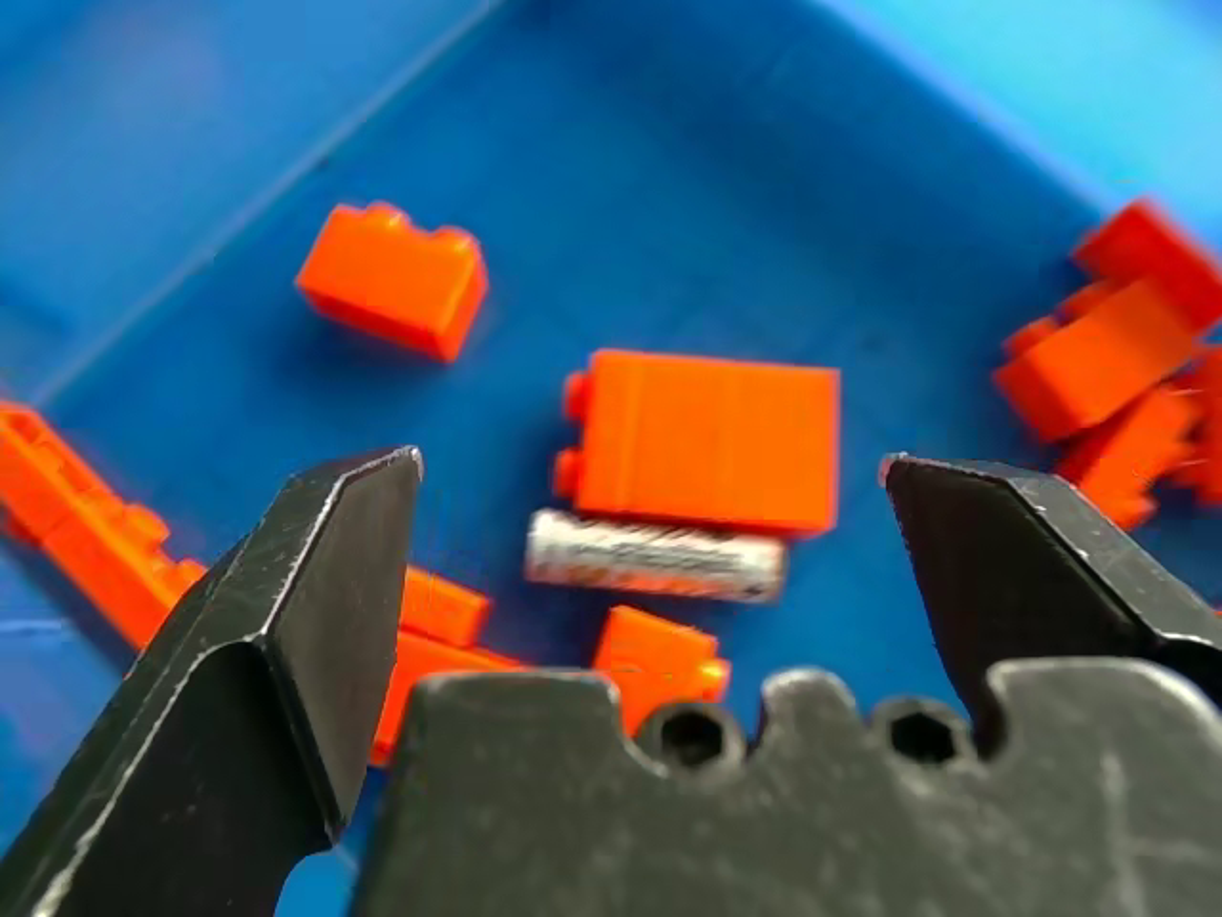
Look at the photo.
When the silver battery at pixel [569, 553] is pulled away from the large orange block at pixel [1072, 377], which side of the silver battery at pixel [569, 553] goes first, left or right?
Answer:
Left
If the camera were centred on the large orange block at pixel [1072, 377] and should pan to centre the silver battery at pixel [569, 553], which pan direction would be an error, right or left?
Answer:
Right
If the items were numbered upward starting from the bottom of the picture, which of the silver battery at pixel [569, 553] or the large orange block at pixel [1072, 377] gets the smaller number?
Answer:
The silver battery
